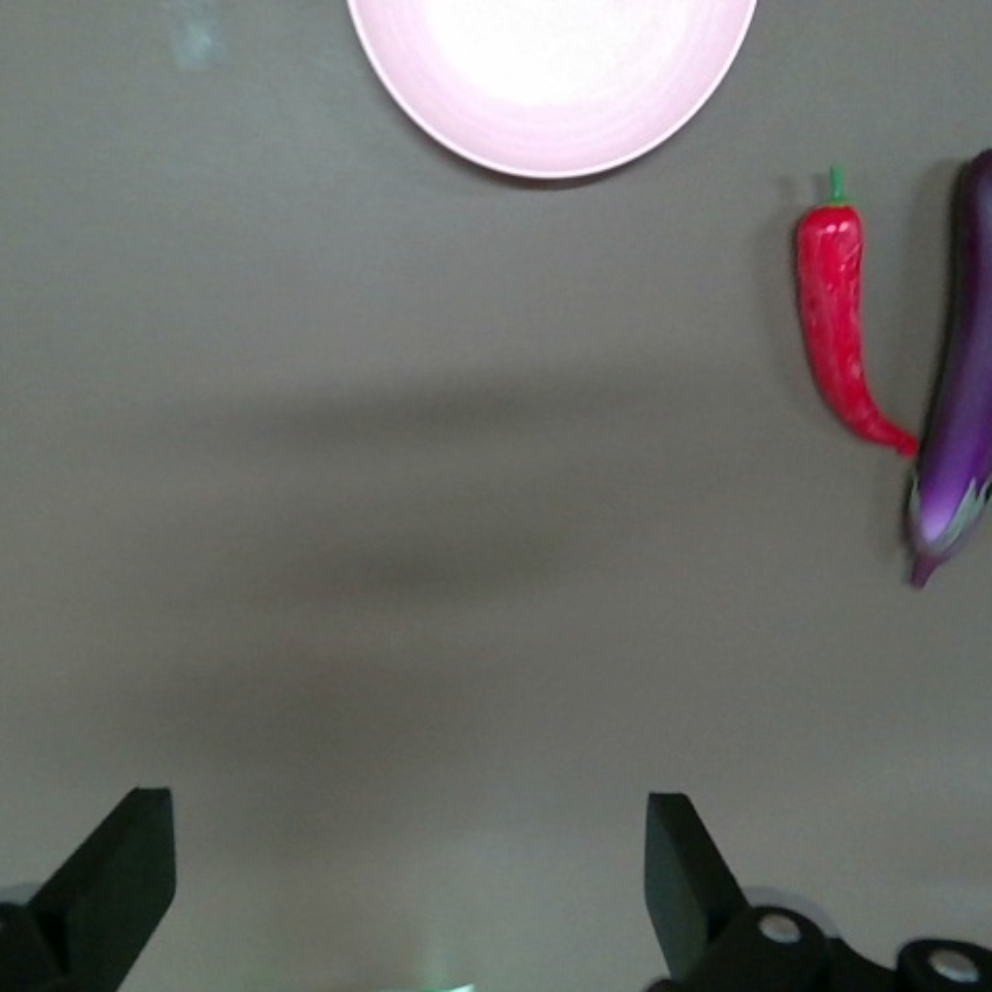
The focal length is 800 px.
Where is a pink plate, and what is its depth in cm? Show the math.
Location: (554, 79)
Edge pixels: (387, 89), (714, 89)
Apparent span = 714 - 387 = 327 px
Real span ≈ 15.8 cm
Distance from the camera = focal length * real span / apparent span = 800 * 15.8 / 327 = 38.7 cm
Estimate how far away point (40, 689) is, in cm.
49.7
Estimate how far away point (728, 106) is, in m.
0.411
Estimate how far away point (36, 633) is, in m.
0.485
